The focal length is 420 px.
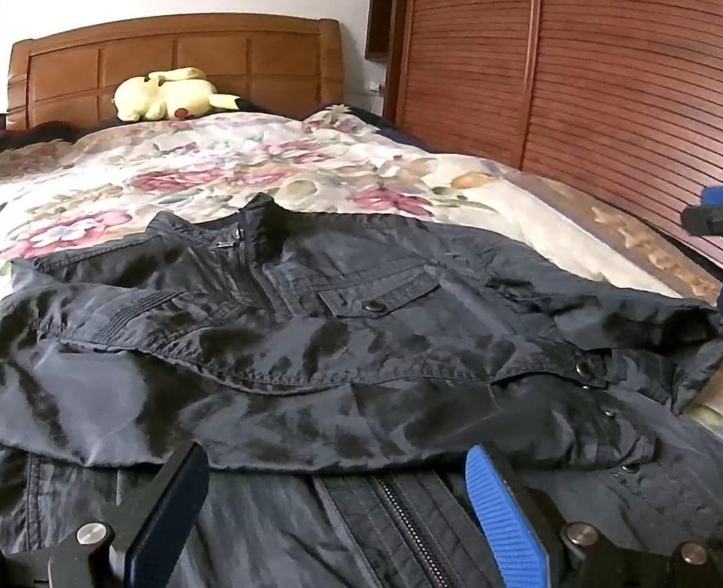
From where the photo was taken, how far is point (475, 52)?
43.03 inches

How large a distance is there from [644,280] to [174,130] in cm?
130.7

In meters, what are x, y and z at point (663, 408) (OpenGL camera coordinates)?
(0.218, -0.074, -0.237)

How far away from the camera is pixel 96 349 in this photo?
243mm

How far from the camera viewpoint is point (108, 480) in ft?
0.549

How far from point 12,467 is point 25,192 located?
32.14 inches

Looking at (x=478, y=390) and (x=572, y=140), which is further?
(x=572, y=140)

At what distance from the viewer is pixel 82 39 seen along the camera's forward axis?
3.767 feet

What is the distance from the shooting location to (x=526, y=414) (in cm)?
23.2

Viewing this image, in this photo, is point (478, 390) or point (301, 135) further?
point (301, 135)

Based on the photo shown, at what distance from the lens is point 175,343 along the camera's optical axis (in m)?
0.257

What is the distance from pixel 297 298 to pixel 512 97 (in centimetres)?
96.8

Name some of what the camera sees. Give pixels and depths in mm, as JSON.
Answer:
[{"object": "black jacket", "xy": [320, 362], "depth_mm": 263}, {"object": "floral bedspread", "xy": [224, 183], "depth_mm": 740}, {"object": "yellow plush toy", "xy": [172, 93], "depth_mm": 1244}, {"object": "zipper", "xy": [439, 578], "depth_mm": 141}]

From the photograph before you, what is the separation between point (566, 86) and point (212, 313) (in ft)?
3.139

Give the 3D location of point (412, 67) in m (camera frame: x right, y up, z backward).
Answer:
(0.196, 0.851, -1.409)

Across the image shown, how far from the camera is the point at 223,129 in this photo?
1221 mm

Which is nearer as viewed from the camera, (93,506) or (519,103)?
(93,506)

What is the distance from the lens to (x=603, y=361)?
28.7cm
